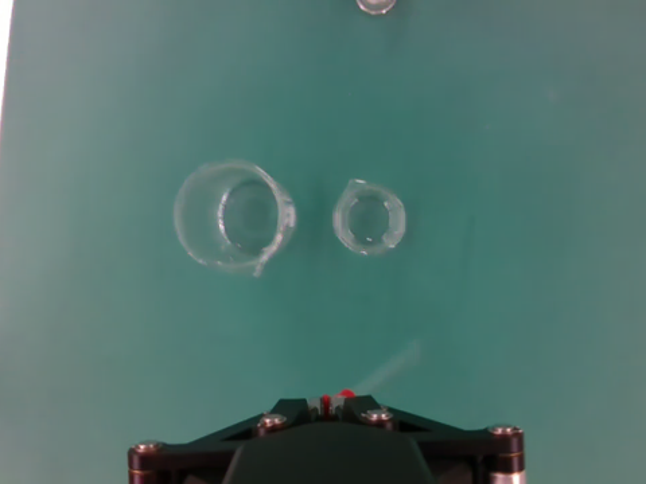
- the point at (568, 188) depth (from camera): 559 mm
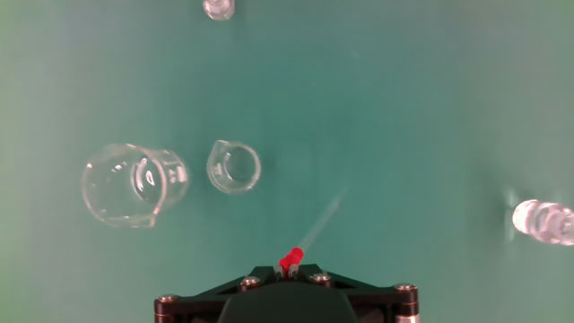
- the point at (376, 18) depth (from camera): 512 mm
